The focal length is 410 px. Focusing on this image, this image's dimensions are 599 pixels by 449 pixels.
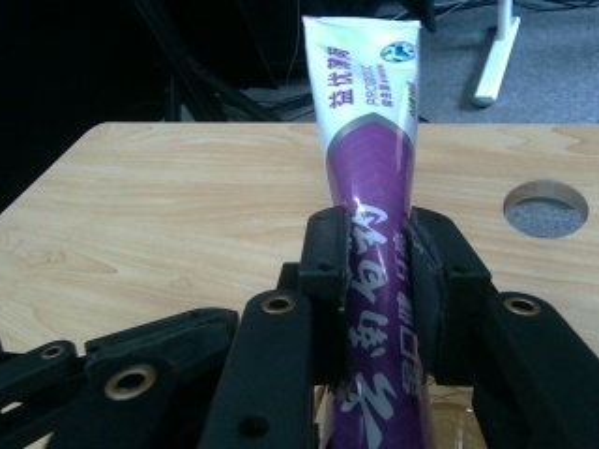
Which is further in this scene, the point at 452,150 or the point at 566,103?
the point at 566,103

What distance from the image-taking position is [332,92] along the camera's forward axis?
133 mm

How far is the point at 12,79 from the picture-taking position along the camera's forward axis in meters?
0.95

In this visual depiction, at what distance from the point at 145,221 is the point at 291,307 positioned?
1.150 ft

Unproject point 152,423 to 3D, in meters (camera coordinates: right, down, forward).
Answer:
(-0.018, 0.025, 0.053)

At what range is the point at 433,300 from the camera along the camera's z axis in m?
0.08

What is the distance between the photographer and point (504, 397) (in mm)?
66

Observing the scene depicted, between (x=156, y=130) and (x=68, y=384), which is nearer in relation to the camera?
(x=68, y=384)

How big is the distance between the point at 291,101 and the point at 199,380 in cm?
158.4

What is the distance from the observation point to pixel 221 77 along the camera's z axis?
1565 millimetres

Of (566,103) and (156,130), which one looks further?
(566,103)

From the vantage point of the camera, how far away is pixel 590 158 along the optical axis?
10.31 inches

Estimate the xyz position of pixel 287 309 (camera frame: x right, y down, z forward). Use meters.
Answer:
(-0.002, 0.015, 0.070)

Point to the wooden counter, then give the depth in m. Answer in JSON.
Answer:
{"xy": [145, 216], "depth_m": 0.397}

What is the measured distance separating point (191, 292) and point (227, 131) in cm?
20.1

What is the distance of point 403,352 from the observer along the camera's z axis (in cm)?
7.8

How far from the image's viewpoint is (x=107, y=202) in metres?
0.43

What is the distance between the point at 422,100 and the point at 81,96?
40.37 inches
